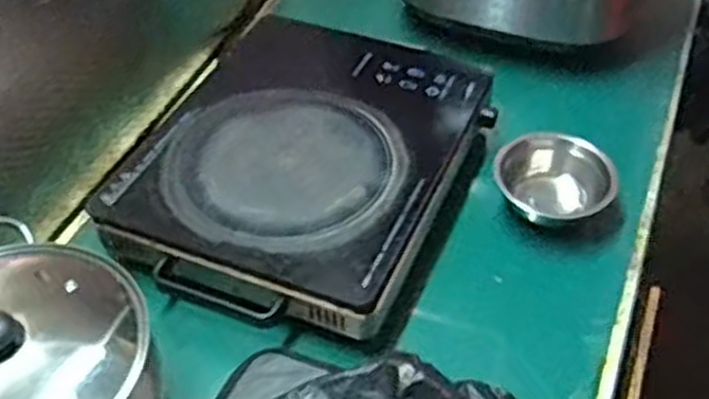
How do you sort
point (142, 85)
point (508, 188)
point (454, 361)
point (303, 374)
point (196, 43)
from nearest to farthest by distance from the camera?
point (303, 374), point (454, 361), point (508, 188), point (142, 85), point (196, 43)

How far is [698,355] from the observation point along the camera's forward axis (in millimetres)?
1853

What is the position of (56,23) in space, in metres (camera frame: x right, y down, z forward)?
(-0.301, -0.178, 0.851)

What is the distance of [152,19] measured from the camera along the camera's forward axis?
1.029m

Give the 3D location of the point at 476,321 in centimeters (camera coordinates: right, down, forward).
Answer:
(12.7, 12.7, 87.8)

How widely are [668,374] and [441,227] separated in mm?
1072

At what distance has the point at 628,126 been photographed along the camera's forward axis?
3.663 feet

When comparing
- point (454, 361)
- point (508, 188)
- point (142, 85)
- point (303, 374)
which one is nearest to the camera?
point (303, 374)

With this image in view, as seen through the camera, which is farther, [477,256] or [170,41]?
[170,41]

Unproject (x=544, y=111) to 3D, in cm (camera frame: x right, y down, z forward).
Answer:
(26.2, -12.1, 115.7)

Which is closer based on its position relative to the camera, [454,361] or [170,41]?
[454,361]

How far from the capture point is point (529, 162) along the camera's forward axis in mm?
946

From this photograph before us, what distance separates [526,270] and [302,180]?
26.0 cm

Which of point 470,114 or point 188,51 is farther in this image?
point 188,51

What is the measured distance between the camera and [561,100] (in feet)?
3.738

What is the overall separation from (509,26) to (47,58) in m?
0.565

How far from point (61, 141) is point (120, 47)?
0.134 metres

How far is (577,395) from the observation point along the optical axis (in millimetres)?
781

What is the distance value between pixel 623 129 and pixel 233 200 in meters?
0.559

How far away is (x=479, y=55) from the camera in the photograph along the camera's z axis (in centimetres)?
115.1

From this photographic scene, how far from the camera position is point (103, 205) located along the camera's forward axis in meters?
0.844

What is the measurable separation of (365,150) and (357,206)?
9.1cm

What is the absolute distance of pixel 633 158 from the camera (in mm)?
1126
